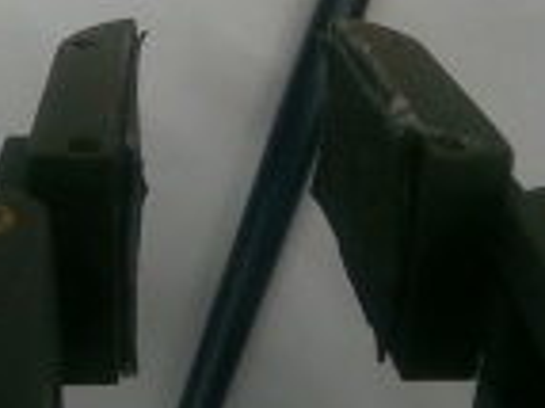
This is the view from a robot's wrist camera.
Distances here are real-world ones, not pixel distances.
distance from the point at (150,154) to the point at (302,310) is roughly 3.5 centimeters
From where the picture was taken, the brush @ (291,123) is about 13.1 centimeters away.
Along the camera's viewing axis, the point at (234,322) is 13.5 centimeters out.
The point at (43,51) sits 13.2 centimeters from the camera.
